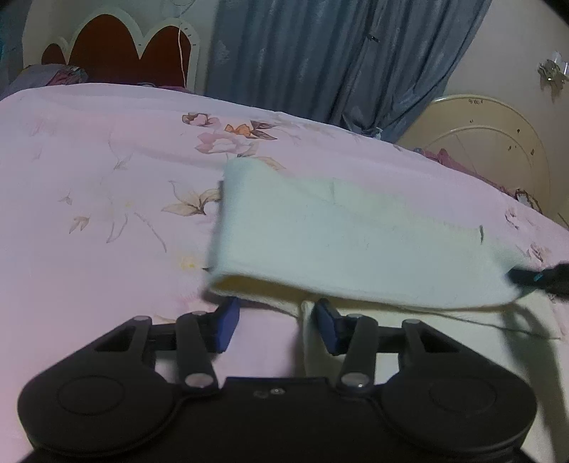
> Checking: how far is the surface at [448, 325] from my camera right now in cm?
approx. 15.7 cm
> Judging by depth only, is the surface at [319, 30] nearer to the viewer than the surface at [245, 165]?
no
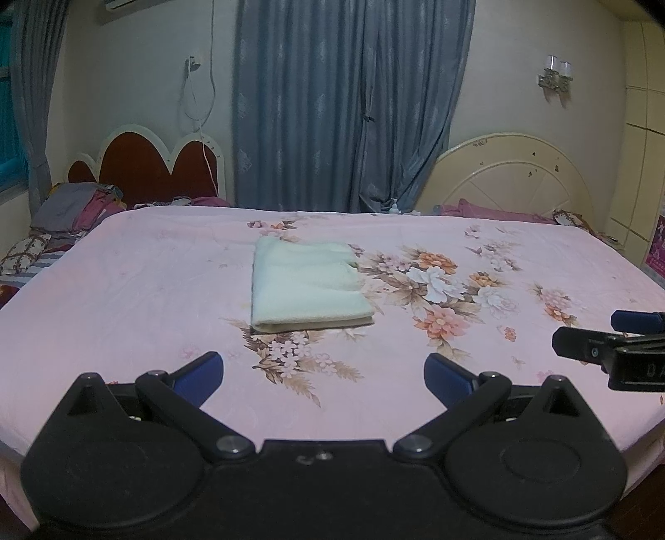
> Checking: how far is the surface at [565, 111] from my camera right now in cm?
approx. 157.4 cm
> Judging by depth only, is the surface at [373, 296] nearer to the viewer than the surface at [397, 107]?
yes
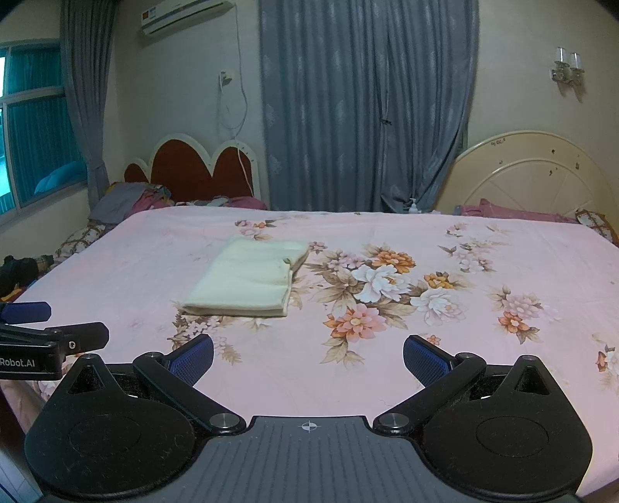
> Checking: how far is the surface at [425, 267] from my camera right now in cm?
approx. 58.2 cm
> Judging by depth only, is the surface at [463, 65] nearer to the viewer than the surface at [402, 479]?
no
